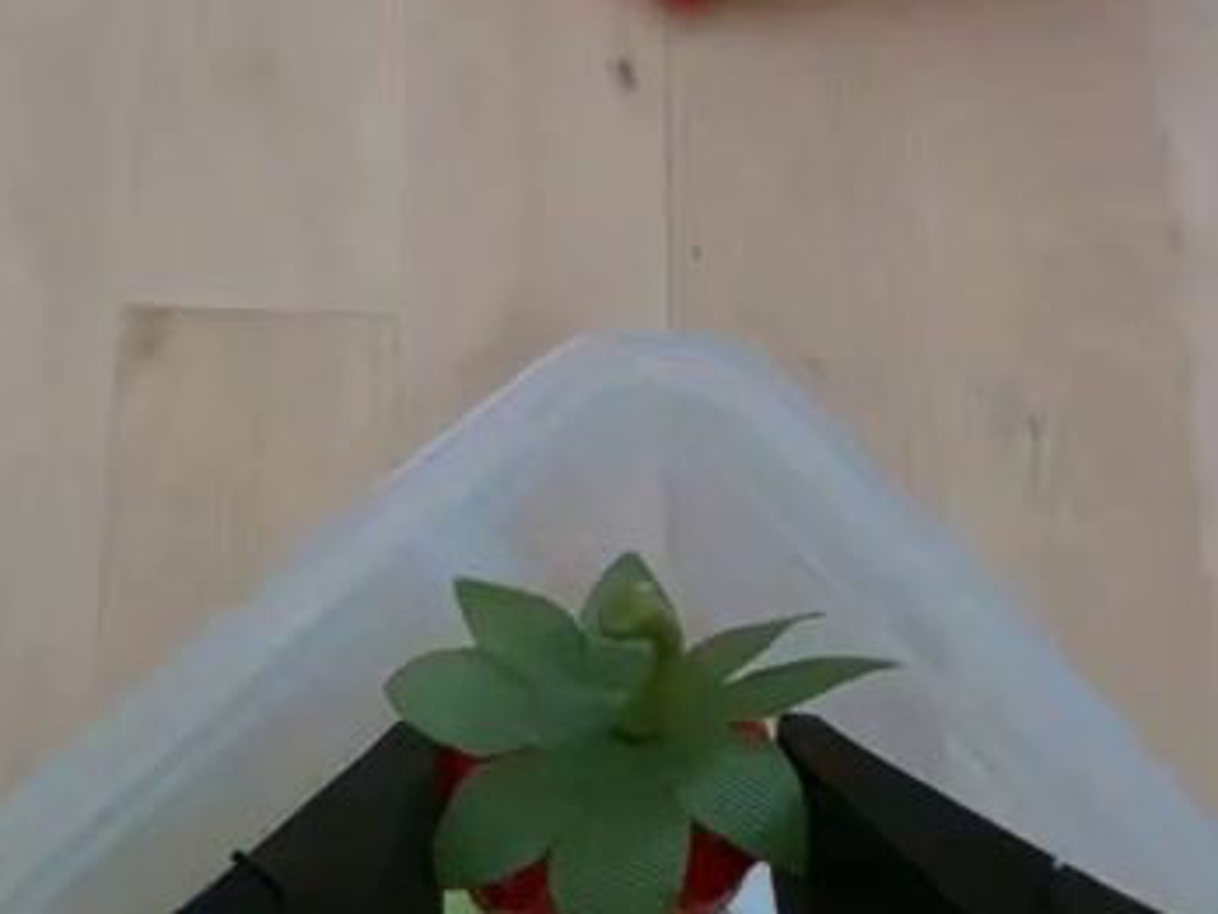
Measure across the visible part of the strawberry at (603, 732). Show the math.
Physical span ≈ 3.3 cm
Edge pixels: (465, 645), (803, 858)
Span in pixels = √((803 − 465)² + (858 − 645)²) = 400 px
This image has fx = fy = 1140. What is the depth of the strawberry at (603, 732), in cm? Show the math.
Depth = focal length × physical span ÷ span in pixels = 1140 × 3.3 ÷ 400 = 9.4 cm
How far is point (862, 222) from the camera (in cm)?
20.6
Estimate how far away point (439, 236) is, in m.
0.199
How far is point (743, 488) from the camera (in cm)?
19.4
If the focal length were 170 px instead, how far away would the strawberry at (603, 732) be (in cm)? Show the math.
Depth = focal length × physical span ÷ span in pixels = 170 × 3.3 ÷ 400 = 1.4 cm
